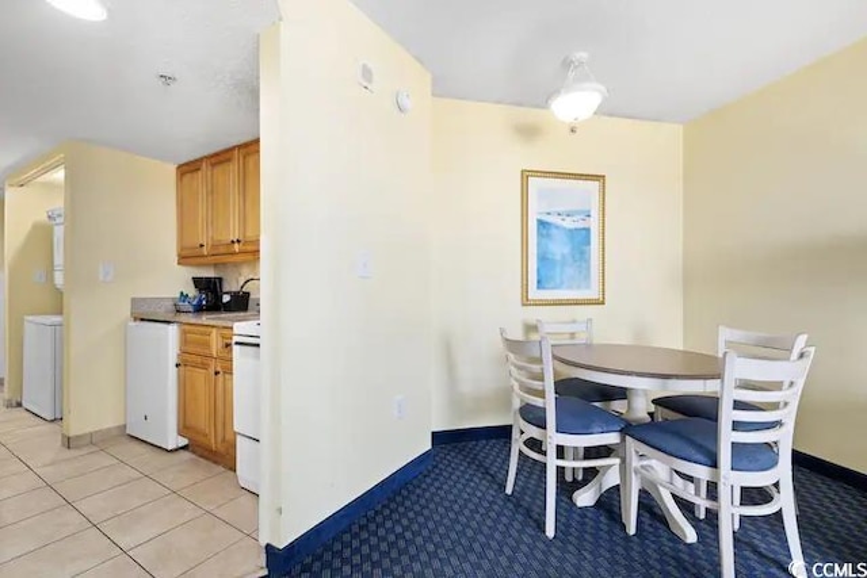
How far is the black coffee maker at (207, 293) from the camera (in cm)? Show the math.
Edge pixels: (207, 276), (207, 311)
Real size ≈ 28.2 cm
Size in the image = 311 - 276 = 35 px
Focal length ≈ 410 px
Depth = focal length · real size / size in the image = 410 · 28.2 / 35 = 330.3 cm
